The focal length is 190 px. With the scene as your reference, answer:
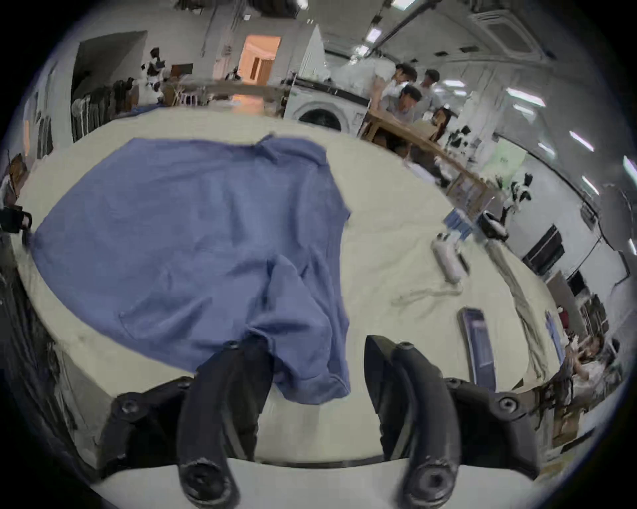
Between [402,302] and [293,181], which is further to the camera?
[293,181]

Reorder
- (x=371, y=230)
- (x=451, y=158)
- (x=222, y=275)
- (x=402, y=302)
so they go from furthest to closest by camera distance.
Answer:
(x=451, y=158), (x=371, y=230), (x=402, y=302), (x=222, y=275)

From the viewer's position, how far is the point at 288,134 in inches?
23.44

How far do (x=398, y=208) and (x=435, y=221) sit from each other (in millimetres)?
150

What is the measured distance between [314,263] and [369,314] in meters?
0.092

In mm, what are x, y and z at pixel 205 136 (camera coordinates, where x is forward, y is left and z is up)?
(419, 331, 347)

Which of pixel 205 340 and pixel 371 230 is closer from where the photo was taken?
pixel 205 340

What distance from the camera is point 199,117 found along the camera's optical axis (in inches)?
22.78

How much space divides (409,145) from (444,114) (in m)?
0.637

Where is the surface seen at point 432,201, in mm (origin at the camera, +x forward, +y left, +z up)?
(592, -417, 194)

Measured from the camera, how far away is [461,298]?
291mm

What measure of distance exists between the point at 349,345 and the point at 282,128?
786 mm

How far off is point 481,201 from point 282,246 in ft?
8.195

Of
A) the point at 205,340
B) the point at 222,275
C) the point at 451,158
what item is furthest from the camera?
the point at 451,158

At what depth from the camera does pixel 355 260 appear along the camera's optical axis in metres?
0.269

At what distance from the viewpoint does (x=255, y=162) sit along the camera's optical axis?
35.1cm

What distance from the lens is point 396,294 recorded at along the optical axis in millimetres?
250

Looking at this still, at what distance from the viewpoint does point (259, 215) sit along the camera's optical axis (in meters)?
0.258

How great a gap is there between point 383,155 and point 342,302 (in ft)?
2.823

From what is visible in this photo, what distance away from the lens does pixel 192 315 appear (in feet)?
0.484

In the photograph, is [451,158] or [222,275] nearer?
[222,275]

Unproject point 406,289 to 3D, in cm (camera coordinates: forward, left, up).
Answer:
(26.2, -13.2, -5.3)

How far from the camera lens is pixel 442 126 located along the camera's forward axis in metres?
1.572
